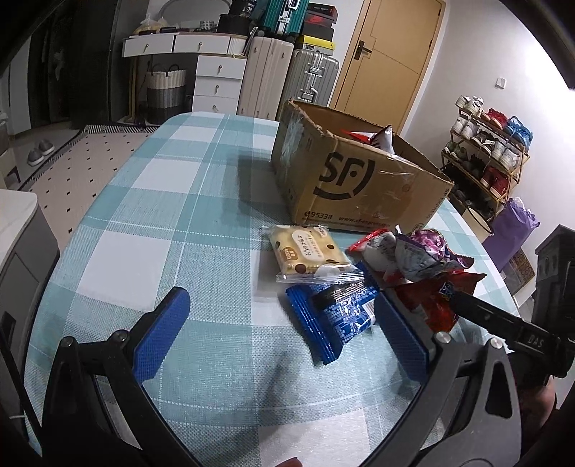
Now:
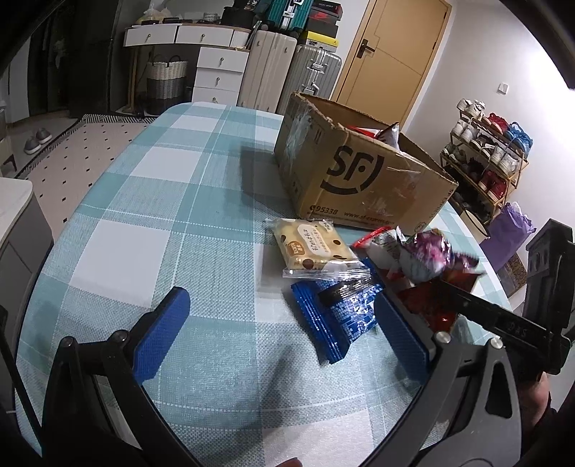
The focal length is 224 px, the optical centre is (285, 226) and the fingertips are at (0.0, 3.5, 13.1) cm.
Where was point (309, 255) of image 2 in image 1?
[302, 260]
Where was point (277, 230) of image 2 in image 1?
[273, 236]
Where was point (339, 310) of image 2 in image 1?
[332, 313]
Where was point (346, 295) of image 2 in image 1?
[339, 297]
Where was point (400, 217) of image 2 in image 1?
[396, 219]
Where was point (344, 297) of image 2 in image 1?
[337, 300]
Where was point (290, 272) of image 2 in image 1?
[283, 277]
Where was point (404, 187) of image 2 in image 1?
[398, 189]
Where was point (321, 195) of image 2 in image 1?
[314, 202]
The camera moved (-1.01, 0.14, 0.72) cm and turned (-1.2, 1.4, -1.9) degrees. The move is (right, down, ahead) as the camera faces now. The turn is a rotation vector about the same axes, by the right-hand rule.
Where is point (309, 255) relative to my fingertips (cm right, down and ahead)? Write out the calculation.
Same point in image 1: (302, 260)
Lens distortion: small
With the camera's turn undone = (302, 260) rotated by (1.2, -1.4, 1.9) degrees = (295, 256)
Shift in x = 295 - 309 = -14 px
Pixels from centre = 295 - 285 = 10 px
Depth = (focal length · move right - pixels from centre · move ahead) / shift = (224 · (-1.01) - 10 · 0.72) / (-14) = (-226.24 - 7.2) / (-14) = -233.44 / (-14) = 16.7 cm
Right of the camera = (x - centre x) · depth / focal length = (309 - 285) · 16.7 / 224 = 1.8 cm
Down from the camera = (y - centre y) · depth / focal length = (255 - 226) · 16.7 / 224 = 2.2 cm
Offset = (right, down, depth) - fingertips = (1.8, 2.2, 16.7) - (0.0, 3.5, 13.1) = (1.8, -1.3, 3.6) cm
Between the fingers? no
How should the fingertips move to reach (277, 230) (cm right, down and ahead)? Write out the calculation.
Same point in image 1: (273, 236)
Lens distortion: small
With the camera's turn undone = (273, 236) rotated by (1.2, -1.4, 1.9) degrees = (267, 231)
Shift in x = 267 - 277 = -10 px
Pixels from centre = 267 - 285 = -18 px
Depth = (focal length · move right - pixels from centre · move ahead) / shift = (224 · (-1.01) - (-18) · 0.72) / (-10) = (-226.24 - (-12.96)) / (-10) = -213.28 / (-10) = 21.3 cm
Right of the camera = (x - centre x) · depth / focal length = (277 - 285) · 21.3 / 224 = -0.8 cm
Down from the camera = (y - centre y) · depth / focal length = (230 - 226) · 21.3 / 224 = 0.4 cm
Offset = (right, down, depth) - fingertips = (-0.8, 0.4, 21.3) - (0.0, 3.5, 13.1) = (-0.8, -3.1, 8.2) cm
Between the fingers? no
